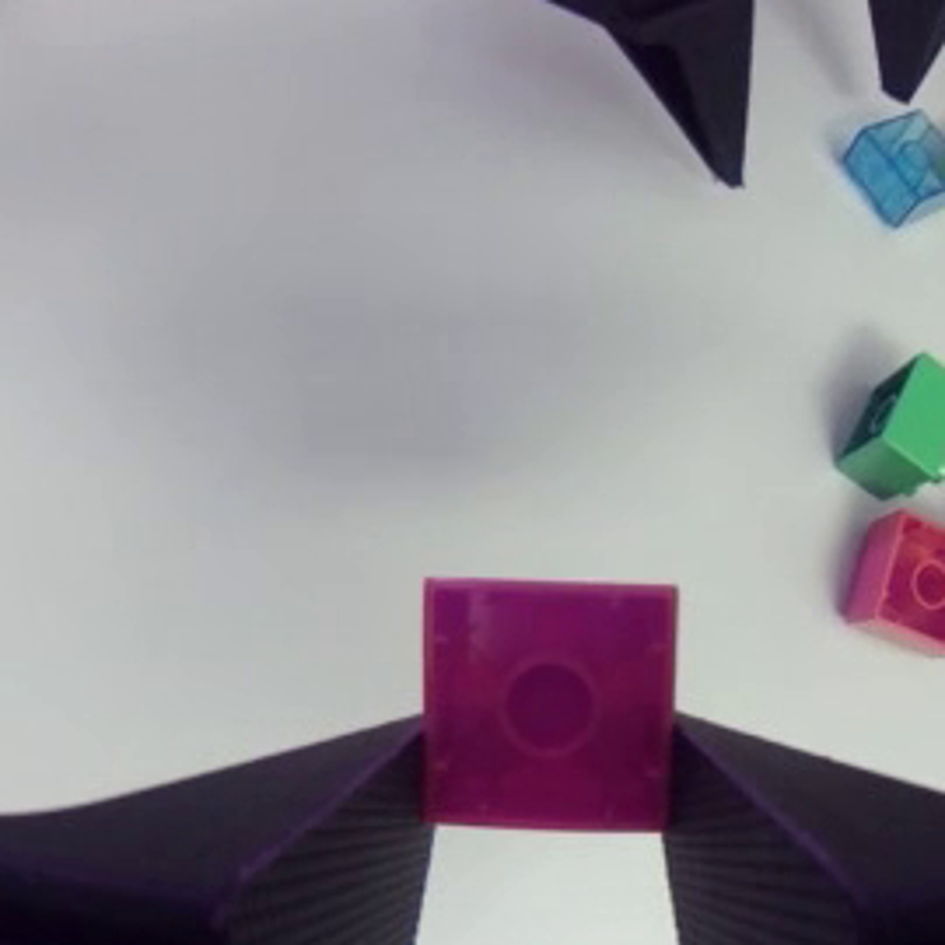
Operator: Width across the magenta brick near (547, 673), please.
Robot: I'd put it at 3.1 centimeters.
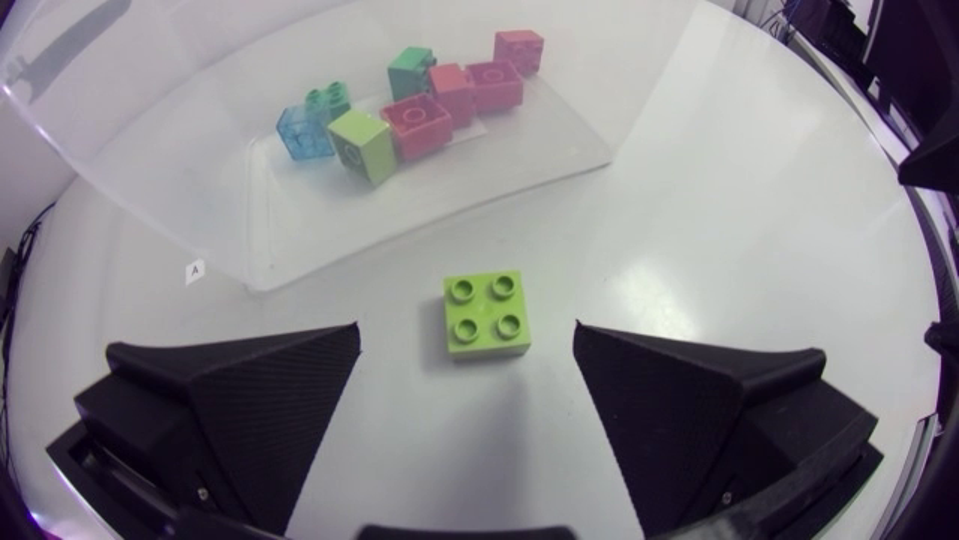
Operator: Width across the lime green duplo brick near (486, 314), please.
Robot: I'd put it at 3.2 centimeters.
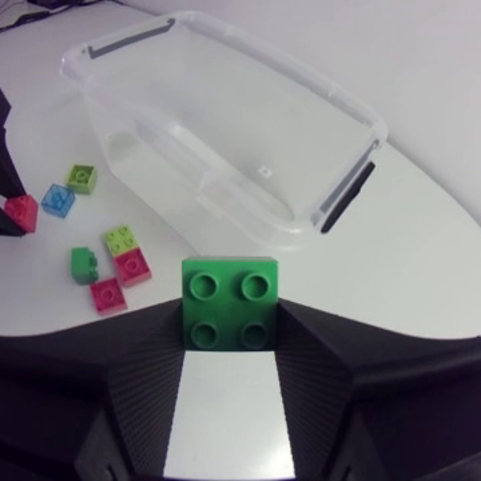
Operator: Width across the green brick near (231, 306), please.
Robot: I'd put it at 3.1 centimeters.
